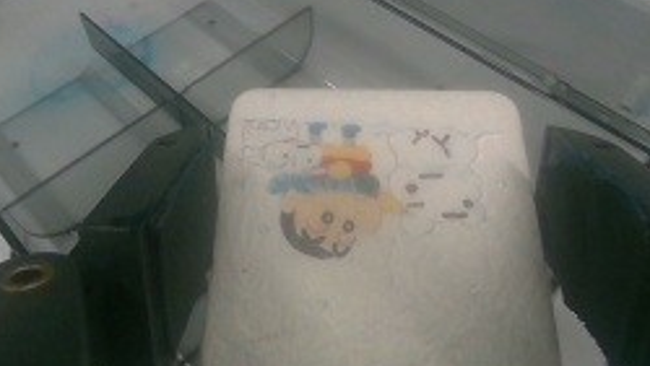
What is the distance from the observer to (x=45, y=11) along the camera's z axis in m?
0.194

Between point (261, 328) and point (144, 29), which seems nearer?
point (261, 328)

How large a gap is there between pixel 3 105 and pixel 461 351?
0.195m

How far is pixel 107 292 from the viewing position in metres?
0.067

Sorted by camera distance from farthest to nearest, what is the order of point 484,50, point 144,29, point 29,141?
point 144,29 → point 29,141 → point 484,50

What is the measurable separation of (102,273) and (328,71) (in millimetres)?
158

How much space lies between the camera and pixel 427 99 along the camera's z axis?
0.097m

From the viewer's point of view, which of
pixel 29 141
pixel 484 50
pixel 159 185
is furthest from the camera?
pixel 29 141

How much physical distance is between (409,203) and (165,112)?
4.45 inches

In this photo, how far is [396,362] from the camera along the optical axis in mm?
82

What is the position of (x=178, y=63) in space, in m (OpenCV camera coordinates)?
(-0.057, -0.047, 0.219)

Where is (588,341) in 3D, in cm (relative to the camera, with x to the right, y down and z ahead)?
(7.1, 4.3, 15.4)

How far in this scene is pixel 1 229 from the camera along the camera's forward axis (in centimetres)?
12.9

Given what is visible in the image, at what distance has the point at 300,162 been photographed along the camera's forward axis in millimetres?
92

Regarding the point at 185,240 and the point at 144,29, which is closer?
the point at 185,240

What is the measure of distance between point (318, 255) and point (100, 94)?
0.511 ft

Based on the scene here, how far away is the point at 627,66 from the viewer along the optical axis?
21.2 cm

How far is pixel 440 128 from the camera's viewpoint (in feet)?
0.311

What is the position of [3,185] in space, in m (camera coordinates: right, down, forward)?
(-0.106, 0.001, 0.187)

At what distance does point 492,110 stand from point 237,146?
44 mm

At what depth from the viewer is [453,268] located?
0.085 metres

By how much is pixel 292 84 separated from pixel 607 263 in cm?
15.2

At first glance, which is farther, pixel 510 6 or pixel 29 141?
pixel 510 6
